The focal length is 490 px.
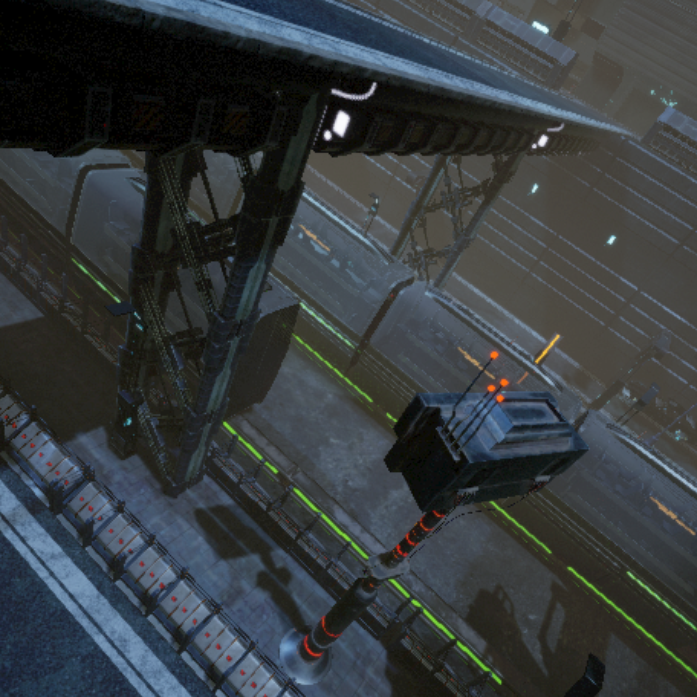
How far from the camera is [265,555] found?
45.2ft

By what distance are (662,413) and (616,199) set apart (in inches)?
509

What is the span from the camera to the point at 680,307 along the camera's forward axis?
28.8m

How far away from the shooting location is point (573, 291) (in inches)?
1248

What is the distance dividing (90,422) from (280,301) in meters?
9.87

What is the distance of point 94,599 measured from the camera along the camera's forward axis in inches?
446

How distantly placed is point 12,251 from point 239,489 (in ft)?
43.5

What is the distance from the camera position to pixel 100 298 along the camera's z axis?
1816cm

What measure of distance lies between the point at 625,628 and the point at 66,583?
19924 mm

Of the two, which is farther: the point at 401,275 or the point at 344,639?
the point at 401,275

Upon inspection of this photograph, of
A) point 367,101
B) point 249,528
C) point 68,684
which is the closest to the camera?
point 367,101

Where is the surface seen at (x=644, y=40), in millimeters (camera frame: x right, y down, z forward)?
(20394, -20900, 35309)

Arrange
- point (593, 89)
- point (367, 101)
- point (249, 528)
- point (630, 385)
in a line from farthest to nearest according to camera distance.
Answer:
point (593, 89) > point (630, 385) > point (249, 528) > point (367, 101)

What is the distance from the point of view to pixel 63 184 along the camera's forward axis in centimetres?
1836

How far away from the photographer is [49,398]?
49.6 feet

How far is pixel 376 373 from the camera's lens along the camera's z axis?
20.6 m

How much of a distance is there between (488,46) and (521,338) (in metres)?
17.7

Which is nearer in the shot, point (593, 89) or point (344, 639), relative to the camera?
point (344, 639)

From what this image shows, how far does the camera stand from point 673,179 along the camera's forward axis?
89.6 feet

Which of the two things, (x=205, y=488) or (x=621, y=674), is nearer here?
(x=205, y=488)

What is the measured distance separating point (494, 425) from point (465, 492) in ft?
3.43

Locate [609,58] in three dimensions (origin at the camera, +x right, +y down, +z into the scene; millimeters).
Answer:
(18698, -20429, 36663)

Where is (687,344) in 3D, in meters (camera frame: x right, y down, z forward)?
(20.35, -0.11, 28.91)
